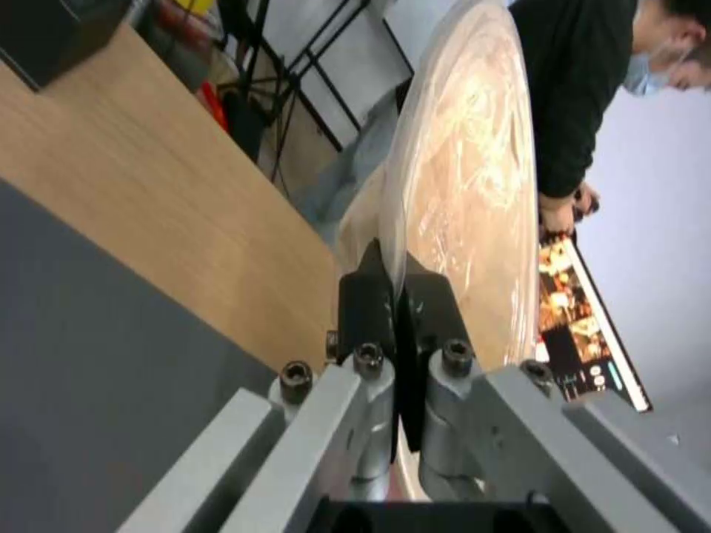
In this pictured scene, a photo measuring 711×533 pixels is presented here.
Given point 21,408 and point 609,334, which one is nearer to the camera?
point 21,408

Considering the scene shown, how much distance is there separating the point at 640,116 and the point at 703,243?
3.511 feet

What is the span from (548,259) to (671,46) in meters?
0.772

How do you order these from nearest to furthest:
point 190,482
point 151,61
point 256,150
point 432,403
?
1. point 190,482
2. point 432,403
3. point 151,61
4. point 256,150

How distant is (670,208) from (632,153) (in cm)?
55.2

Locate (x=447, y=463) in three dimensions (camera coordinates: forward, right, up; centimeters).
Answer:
(9.7, 2.5, -3.9)

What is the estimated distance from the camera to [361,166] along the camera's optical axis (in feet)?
3.738

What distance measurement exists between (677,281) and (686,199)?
564 millimetres

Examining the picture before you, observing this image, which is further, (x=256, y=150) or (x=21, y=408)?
(x=256, y=150)

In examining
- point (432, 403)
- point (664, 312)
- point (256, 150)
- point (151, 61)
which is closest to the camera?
point (432, 403)

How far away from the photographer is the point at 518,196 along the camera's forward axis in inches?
8.13

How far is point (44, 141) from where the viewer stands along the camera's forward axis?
344 millimetres

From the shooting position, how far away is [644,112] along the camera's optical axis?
8.934ft

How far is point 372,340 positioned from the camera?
0.339ft

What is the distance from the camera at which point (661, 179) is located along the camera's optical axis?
2.923m

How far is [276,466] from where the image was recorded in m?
0.067

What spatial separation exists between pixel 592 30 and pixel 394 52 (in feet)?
6.280

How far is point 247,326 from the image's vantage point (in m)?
0.476

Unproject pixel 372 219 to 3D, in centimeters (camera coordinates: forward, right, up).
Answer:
(15.8, 0.8, 1.6)

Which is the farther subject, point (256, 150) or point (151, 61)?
point (256, 150)

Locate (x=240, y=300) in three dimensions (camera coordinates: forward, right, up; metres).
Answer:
(0.481, -0.151, -0.031)

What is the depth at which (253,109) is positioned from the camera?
204.4 cm

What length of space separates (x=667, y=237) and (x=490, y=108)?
386.9cm
